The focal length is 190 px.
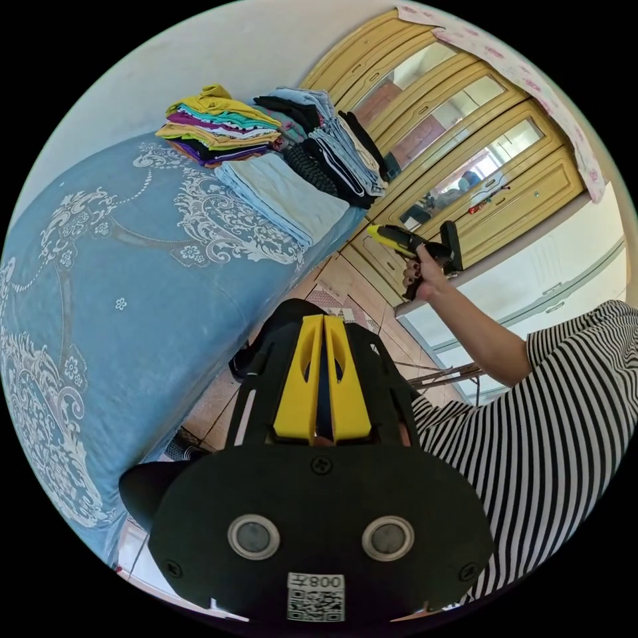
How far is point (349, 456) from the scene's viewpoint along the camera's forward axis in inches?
1.96

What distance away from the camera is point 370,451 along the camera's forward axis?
5.1cm

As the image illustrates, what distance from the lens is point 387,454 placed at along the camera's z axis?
0.163 feet
